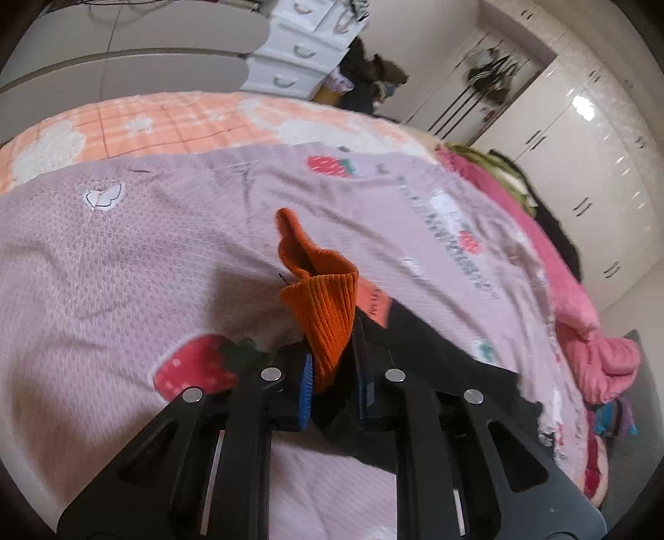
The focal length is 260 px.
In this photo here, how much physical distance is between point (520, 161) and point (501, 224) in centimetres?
207.2

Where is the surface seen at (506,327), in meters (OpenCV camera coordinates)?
(0.292, 0.104, 0.346)

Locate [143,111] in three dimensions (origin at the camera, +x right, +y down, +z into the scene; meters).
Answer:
(-0.218, -0.178, 0.196)

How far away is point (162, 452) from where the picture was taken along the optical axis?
4.4cm

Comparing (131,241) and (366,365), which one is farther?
(131,241)

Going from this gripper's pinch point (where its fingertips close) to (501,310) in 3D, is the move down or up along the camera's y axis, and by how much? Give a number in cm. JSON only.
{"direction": "down", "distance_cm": 4.5}

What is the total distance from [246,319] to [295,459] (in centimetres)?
8.8

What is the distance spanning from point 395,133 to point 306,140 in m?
0.42

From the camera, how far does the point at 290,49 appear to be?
830 mm

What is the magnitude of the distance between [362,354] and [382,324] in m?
0.11

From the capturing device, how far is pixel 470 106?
2.23 meters

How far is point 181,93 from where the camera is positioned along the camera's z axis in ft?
0.84

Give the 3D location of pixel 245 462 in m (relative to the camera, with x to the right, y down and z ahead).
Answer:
(-0.020, 0.045, 0.043)

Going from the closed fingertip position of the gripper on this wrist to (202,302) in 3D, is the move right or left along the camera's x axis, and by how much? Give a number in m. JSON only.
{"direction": "left", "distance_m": 0.074}

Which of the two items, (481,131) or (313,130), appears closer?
(313,130)

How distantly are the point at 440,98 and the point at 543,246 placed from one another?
2706 mm

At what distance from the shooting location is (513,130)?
5.624 feet

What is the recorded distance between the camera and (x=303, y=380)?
7.8cm

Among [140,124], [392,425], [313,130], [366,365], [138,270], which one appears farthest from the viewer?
[313,130]

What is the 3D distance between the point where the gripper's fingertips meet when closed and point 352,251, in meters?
0.11

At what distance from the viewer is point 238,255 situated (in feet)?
0.52

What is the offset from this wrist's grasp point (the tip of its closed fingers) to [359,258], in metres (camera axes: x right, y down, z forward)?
(0.025, -0.041, 0.098)

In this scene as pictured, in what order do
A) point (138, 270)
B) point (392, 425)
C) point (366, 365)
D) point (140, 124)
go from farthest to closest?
1. point (140, 124)
2. point (138, 270)
3. point (366, 365)
4. point (392, 425)

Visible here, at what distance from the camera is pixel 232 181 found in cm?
19.9

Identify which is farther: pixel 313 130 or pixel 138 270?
pixel 313 130

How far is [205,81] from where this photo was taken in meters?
0.68

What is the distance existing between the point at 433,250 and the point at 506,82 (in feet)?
10.12
